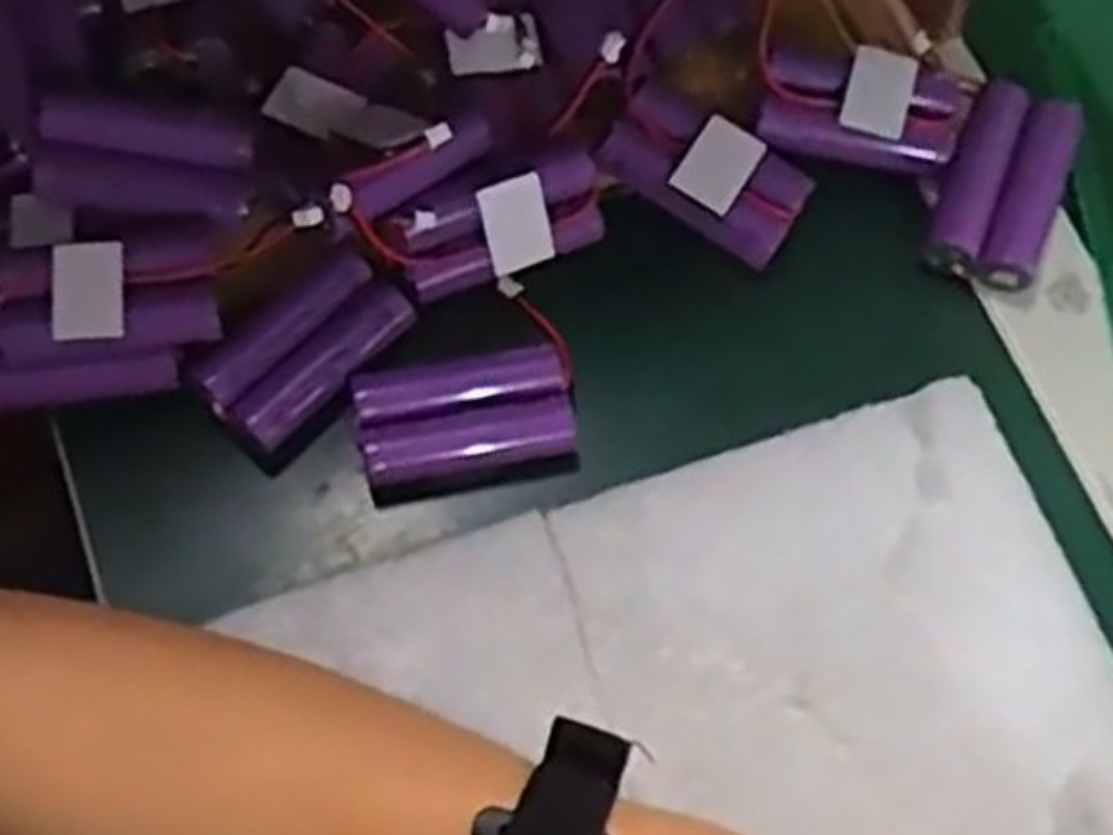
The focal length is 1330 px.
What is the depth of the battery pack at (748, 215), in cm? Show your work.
Opposite edges: (620, 117), (791, 228)
Physical size ≈ 6.7 cm
Size in pixels = √((791 − 620)² + (228 − 117)²) = 204 px
Distance = focal length × physical size / size in pixels = 1330 × 6.7 / 204 = 43.7 cm
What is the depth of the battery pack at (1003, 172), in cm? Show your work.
Opposite edges: (1025, 89), (960, 275)
Physical size ≈ 6.6 cm
Size in pixels = √((1025 − 960)² + (275 − 89)²) = 197 px
Distance = focal length × physical size / size in pixels = 1330 × 6.6 / 197 = 44.6 cm
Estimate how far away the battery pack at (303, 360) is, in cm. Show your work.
Opposite edges: (231, 430), (382, 279)
Physical size ≈ 6.7 cm
Size in pixels = √((382 − 231)² + (430 − 279)²) = 214 px
Distance = focal length × physical size / size in pixels = 1330 × 6.7 / 214 = 41.6 cm
